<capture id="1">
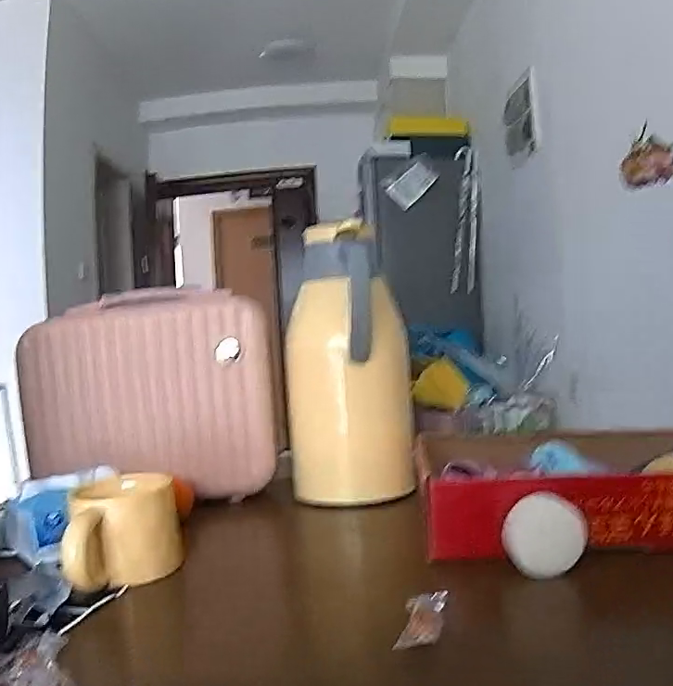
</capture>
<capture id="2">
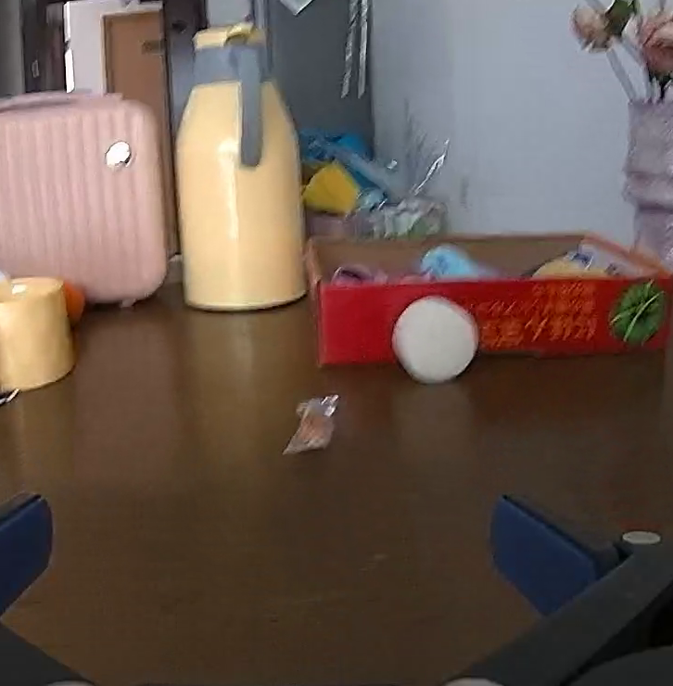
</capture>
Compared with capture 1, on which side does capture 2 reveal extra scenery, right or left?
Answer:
right
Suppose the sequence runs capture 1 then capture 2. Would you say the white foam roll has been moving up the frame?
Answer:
yes
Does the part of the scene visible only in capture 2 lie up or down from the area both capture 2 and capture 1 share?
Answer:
down
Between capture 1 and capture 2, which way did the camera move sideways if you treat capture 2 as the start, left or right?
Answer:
left
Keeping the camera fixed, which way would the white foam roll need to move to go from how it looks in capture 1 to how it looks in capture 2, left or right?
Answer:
left
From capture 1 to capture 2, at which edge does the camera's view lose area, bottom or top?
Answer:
top
